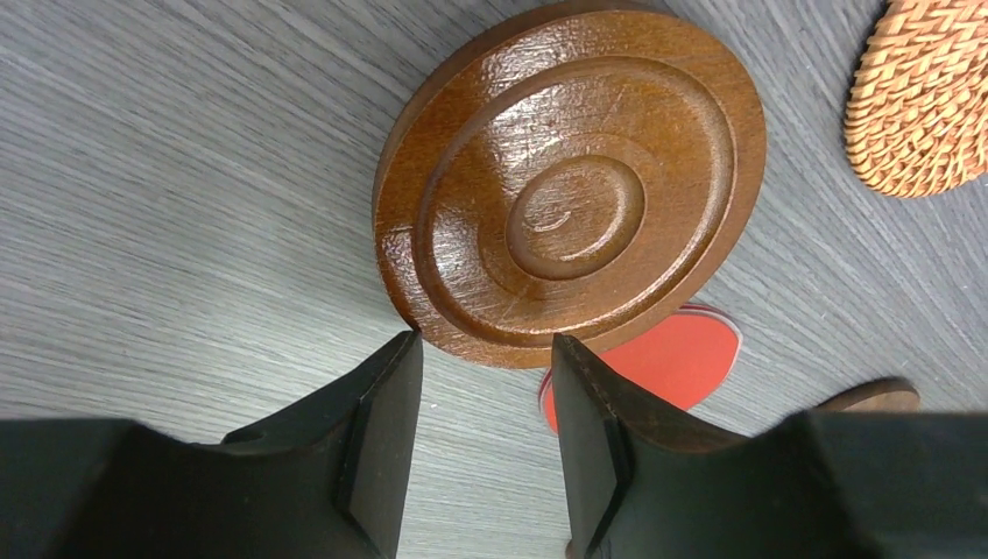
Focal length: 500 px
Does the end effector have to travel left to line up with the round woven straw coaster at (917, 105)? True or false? false
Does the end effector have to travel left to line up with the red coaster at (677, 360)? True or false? false
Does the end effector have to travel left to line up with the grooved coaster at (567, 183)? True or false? false
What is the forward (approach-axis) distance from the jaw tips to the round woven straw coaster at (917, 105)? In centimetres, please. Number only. 5.0
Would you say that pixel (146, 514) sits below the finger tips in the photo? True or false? true
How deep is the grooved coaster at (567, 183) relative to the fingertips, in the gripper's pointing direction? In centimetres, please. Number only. 1.8
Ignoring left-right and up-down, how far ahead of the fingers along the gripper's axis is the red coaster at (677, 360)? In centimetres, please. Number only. 2.4
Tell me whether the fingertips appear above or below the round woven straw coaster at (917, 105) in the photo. below
